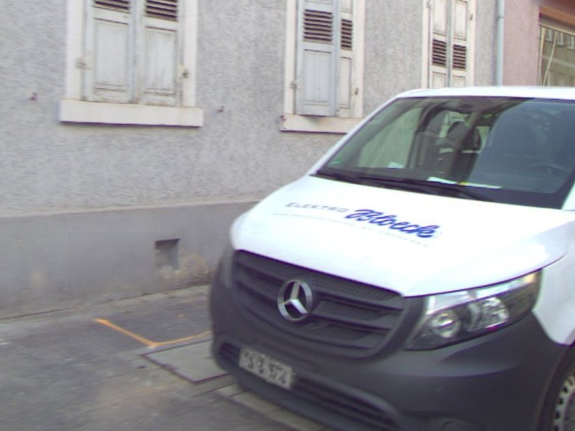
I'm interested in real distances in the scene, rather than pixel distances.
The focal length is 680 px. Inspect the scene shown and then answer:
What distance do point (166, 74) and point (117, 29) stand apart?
627 millimetres

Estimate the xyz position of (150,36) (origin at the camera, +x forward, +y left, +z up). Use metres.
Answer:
(5.73, 1.19, 1.49)

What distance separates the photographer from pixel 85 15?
207 inches

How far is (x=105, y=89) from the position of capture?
547 centimetres

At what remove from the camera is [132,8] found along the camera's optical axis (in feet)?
18.2

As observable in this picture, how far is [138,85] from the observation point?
5688mm

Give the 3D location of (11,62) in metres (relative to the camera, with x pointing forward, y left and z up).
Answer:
(4.80, 2.06, 1.09)

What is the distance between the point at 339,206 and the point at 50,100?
2.68 meters

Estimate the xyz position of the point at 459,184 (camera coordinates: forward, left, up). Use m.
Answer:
(3.64, -0.85, 0.16)

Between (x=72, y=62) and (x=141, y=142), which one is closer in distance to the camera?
(x=72, y=62)

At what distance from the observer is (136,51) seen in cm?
563

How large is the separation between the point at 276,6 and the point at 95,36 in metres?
2.22

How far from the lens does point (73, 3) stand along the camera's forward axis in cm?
517

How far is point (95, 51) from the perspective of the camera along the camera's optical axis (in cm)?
535

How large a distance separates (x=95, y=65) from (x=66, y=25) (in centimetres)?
41

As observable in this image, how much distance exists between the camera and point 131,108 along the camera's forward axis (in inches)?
222

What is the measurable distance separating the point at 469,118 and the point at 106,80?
2.84 m

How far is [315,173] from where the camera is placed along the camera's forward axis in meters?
4.29

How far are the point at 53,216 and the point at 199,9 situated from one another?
7.60 feet
